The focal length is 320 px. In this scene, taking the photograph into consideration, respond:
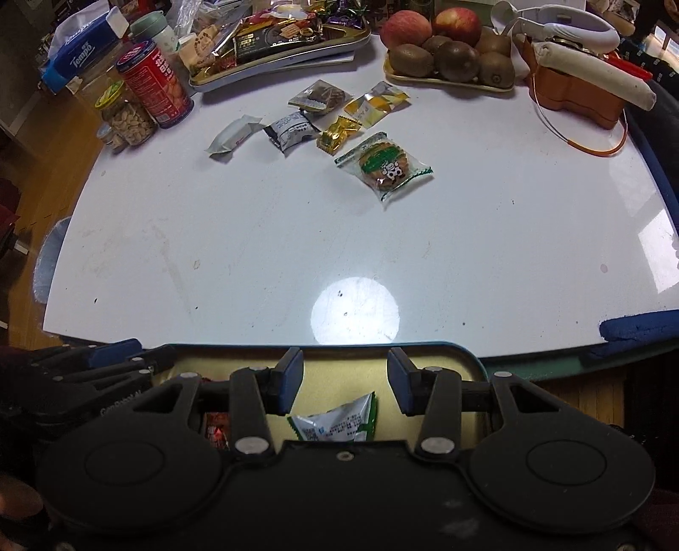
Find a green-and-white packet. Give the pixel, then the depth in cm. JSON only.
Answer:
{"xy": [339, 419], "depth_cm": 21.7}

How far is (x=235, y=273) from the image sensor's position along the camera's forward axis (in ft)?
1.040

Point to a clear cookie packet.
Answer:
[384, 168]

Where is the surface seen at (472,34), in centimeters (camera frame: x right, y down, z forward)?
(18.7, -36.3, 33.9)

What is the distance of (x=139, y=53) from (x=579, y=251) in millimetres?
628

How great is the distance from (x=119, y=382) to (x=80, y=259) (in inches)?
15.85

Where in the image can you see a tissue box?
[80,46]

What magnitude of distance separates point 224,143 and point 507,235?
0.354 metres

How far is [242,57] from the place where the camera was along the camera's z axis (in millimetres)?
376

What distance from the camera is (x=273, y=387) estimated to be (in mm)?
98

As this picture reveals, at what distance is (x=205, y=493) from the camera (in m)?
0.040

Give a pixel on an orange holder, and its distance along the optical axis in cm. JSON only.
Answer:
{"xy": [572, 93], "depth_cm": 29.7}

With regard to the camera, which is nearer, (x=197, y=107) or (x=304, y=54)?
(x=304, y=54)

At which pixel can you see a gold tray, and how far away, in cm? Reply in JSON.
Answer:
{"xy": [424, 347], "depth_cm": 22.9}

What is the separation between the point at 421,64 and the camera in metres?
0.341

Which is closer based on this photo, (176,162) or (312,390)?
(312,390)

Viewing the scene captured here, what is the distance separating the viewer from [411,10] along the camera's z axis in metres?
0.370

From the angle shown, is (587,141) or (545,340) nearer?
(545,340)

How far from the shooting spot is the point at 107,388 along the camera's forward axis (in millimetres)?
117

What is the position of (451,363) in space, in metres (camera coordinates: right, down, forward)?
(0.085, 0.070, 0.240)

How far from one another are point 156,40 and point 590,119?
0.688 metres

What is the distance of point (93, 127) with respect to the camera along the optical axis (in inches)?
18.28
